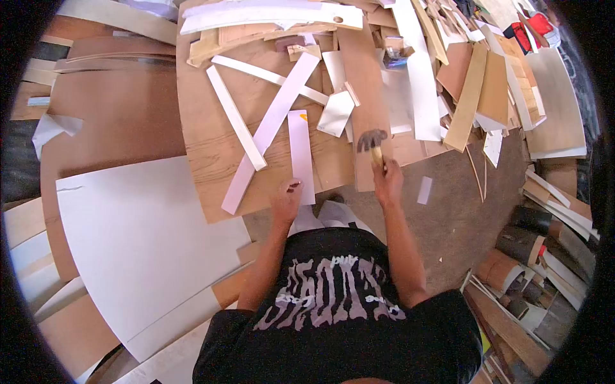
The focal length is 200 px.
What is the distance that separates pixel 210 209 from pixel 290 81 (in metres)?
0.52

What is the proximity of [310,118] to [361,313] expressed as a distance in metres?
0.56

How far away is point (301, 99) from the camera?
598 millimetres

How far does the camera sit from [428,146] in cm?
63.7

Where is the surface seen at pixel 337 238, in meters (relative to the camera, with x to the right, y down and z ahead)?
(0.086, 0.143, 0.510)

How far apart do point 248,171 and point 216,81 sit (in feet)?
1.15

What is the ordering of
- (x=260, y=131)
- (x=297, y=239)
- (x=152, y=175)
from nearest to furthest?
(x=297, y=239) < (x=260, y=131) < (x=152, y=175)

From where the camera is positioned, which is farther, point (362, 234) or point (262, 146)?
point (262, 146)

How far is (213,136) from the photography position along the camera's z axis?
628 mm

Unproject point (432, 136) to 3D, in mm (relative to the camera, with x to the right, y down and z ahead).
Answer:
(419, -161, 535)

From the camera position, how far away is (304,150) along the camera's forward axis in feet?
2.02

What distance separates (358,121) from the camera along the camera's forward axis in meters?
0.58

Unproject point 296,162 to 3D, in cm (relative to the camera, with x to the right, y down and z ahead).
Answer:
(-2.9, -7.2, 61.8)

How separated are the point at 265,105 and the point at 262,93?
50 millimetres

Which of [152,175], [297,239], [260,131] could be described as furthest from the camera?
[152,175]

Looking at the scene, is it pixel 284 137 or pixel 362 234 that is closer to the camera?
pixel 362 234

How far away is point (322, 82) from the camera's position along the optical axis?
604 millimetres

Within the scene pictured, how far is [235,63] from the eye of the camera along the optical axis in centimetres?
59.5

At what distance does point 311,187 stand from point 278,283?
320 millimetres

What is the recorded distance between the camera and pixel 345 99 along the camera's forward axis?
54.5 centimetres

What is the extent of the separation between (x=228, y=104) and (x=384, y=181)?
0.53 m

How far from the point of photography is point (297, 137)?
24.10 inches

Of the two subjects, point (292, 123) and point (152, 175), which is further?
point (152, 175)
